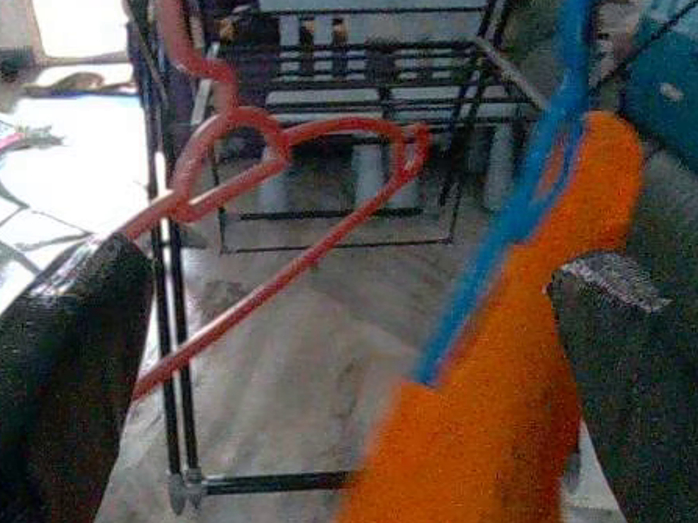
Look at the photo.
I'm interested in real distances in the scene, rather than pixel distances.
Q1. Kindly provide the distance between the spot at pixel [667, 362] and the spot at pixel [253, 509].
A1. 0.916 meters

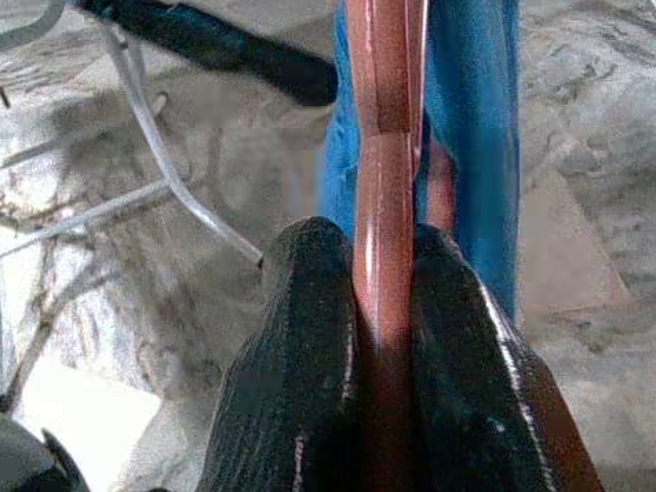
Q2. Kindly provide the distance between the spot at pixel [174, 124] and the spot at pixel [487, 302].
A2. 1.235 meters

